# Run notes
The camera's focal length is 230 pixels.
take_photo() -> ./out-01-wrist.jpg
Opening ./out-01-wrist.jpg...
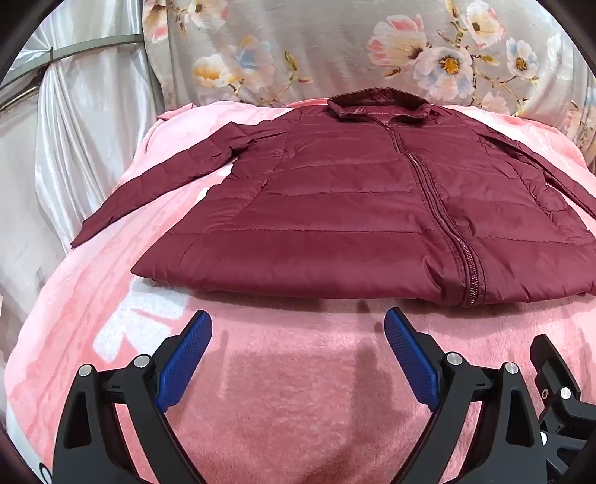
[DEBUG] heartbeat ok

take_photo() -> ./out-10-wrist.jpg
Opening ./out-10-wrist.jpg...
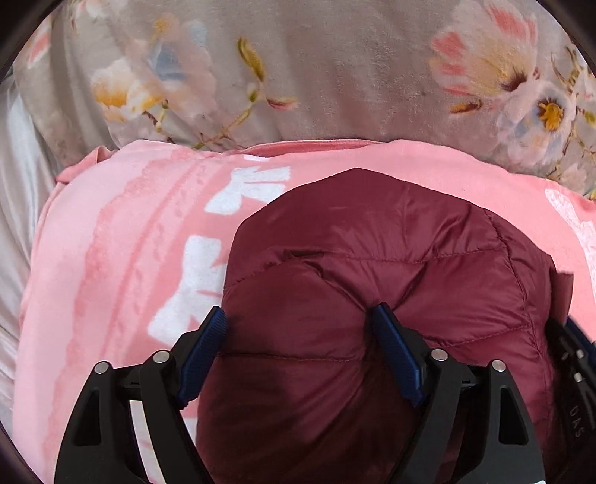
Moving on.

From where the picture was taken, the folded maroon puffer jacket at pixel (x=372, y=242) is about 12.0cm away.
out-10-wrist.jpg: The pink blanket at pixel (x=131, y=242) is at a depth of 21.2cm.
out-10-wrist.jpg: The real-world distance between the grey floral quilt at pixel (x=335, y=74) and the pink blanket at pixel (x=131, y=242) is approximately 31.3cm.
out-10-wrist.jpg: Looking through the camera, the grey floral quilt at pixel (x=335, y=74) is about 22.0cm away.
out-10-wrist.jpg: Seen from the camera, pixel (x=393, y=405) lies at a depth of 7.5cm.
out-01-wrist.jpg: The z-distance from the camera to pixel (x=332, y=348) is 12.6cm.
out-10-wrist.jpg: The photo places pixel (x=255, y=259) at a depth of 13.4cm.
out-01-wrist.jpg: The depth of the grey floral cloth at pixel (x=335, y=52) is 45.6cm.
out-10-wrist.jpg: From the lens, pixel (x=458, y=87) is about 18.7cm away.
